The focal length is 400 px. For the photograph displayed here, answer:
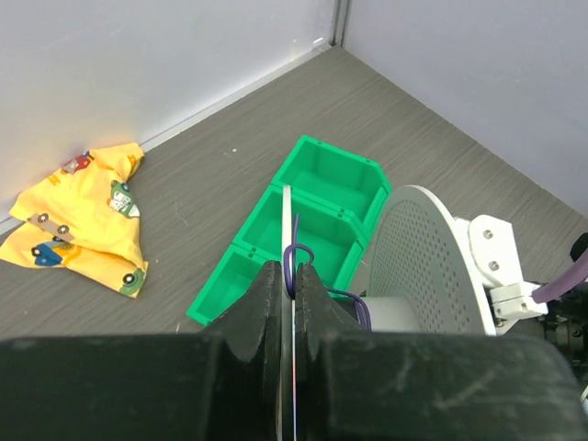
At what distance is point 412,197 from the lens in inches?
7.49

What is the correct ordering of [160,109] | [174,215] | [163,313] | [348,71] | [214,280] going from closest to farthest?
[214,280] → [163,313] → [174,215] → [160,109] → [348,71]

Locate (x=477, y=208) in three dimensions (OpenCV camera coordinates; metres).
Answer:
(0.336, -0.023, 0.727)

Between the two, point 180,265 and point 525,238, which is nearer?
point 180,265

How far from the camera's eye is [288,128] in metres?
0.811

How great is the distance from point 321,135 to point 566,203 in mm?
485

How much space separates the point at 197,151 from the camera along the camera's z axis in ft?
2.525

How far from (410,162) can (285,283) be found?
708 millimetres

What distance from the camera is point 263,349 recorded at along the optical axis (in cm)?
7.1

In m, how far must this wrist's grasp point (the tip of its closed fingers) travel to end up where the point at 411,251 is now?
0.073

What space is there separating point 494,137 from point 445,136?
3.78 inches

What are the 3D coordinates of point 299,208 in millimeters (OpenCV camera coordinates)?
(10, -20, 633)

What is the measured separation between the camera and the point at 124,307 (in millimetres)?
603

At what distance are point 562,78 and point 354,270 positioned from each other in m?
0.471

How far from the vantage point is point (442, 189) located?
2.444ft

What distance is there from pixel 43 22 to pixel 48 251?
333mm

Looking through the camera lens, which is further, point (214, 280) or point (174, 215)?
point (174, 215)

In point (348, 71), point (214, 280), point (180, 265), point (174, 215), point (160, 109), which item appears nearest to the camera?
point (214, 280)

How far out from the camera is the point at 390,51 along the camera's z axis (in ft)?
2.898

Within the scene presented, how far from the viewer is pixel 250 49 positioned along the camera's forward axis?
0.818 m

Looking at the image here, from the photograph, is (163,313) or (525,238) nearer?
(163,313)

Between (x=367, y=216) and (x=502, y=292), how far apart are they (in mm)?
448

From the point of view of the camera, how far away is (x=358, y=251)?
0.621 metres

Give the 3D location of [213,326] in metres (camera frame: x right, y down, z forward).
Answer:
(-0.018, 0.023, 0.087)

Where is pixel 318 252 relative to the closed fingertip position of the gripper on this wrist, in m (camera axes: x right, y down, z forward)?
(0.044, 0.034, 0.515)

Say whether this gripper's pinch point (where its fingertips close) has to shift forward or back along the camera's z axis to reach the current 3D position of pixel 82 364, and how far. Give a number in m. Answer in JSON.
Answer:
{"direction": "back", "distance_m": 0.117}

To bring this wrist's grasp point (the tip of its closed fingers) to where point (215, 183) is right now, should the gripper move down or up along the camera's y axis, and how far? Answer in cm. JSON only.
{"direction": "up", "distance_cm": 8.7}
